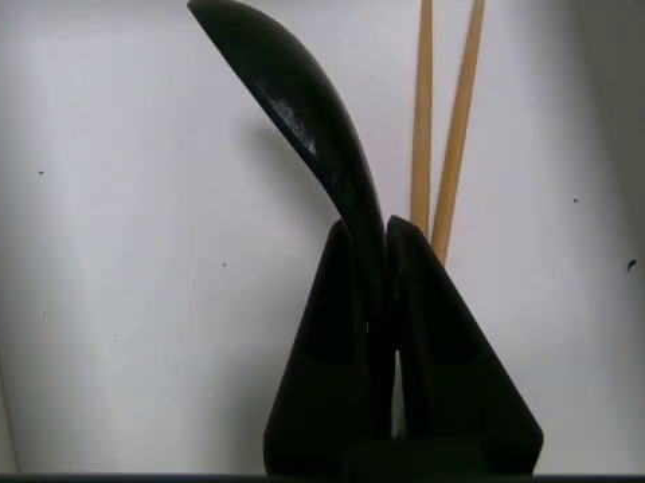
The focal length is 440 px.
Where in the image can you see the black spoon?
(281,93)

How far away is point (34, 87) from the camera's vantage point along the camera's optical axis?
0.174 m

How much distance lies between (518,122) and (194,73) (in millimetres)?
129

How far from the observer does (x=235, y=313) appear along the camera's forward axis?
161 mm

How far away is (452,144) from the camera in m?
0.168

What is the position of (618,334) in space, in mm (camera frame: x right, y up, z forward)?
(116, -37, 165)

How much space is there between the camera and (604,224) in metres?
0.166

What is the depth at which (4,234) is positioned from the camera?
170 mm

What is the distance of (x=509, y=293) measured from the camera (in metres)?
0.165

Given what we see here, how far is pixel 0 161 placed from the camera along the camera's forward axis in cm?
17.3

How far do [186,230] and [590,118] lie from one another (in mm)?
163

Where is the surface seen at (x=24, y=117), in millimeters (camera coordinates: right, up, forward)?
(-114, 48, 173)

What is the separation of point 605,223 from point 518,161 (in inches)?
1.65

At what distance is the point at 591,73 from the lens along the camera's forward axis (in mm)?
167

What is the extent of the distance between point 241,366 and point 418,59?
0.441 feet
